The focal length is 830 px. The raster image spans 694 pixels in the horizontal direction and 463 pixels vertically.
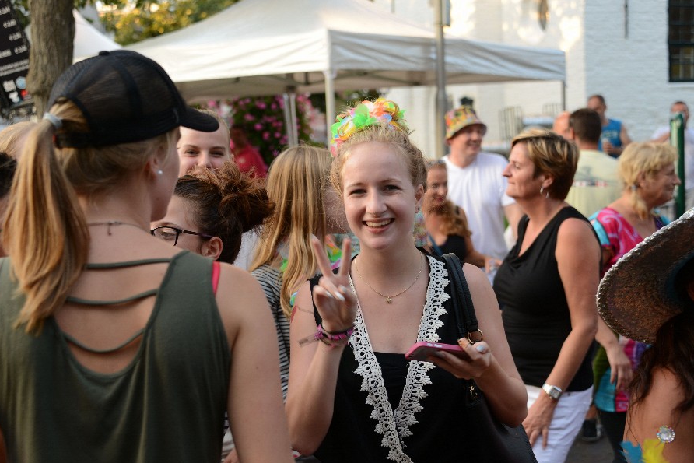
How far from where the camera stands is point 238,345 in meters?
1.57

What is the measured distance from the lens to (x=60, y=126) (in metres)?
1.56

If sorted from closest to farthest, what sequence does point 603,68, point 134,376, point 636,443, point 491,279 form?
point 134,376
point 636,443
point 491,279
point 603,68

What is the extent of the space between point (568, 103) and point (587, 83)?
0.69m

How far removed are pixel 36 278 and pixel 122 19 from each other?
27.3 metres

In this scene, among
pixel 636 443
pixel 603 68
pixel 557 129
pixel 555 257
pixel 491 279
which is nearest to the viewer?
pixel 636 443

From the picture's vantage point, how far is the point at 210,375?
1550 mm

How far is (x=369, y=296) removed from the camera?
2.52 metres

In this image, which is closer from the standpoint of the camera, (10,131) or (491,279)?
(10,131)

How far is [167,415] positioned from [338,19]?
7.25m

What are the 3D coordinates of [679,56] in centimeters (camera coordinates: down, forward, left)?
(-404, 1889, -767)

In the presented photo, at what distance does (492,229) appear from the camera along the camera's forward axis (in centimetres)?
649

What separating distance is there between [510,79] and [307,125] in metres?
4.30

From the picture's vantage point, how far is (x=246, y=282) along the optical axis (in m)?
1.60

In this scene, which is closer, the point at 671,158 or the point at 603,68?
the point at 671,158

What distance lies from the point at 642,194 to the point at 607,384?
123 centimetres

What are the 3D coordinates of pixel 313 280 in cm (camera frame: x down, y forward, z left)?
(15, 245, 10)

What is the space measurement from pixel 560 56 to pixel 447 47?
81.2 inches

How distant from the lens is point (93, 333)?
151 cm

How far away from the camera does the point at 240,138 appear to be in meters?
9.41

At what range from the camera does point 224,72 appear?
811cm

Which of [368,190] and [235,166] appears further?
[235,166]

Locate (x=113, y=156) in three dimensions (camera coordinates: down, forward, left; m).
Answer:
(-0.14, 1.58, 0.44)
